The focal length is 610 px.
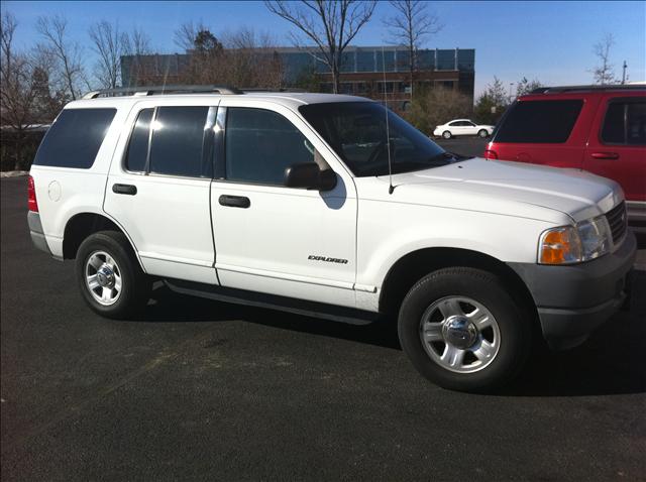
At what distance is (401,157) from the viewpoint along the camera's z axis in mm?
4547

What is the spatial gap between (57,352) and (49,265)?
3256mm

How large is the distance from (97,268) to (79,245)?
1.51 ft

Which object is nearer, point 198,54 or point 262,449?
point 262,449

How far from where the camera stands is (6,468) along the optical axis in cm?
296

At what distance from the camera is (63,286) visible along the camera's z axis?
652 cm

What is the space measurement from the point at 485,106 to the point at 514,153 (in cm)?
4096

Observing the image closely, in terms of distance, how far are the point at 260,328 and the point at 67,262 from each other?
3.83 metres

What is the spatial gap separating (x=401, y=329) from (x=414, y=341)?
0.11m

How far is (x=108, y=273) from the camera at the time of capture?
5.30m

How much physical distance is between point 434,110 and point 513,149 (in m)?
39.5

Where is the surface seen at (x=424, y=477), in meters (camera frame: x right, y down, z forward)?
(0.49, 1.13, 2.90)

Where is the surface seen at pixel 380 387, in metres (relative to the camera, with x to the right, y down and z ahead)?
(0.37, 0.94, 3.89)

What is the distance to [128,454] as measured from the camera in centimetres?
317

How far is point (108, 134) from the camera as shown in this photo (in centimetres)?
523

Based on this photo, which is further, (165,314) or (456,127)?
(456,127)

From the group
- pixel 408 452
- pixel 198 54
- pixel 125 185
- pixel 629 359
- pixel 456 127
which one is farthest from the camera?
pixel 456 127

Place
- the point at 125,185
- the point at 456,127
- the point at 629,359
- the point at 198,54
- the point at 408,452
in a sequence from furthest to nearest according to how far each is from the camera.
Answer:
the point at 456,127 → the point at 198,54 → the point at 125,185 → the point at 629,359 → the point at 408,452

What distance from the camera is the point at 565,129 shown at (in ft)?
22.6

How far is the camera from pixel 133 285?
5184 millimetres

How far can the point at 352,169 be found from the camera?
4.11m

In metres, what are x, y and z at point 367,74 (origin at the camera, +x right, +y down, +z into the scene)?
(1.97, -7.33, 26.56)

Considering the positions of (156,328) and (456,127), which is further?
(456,127)
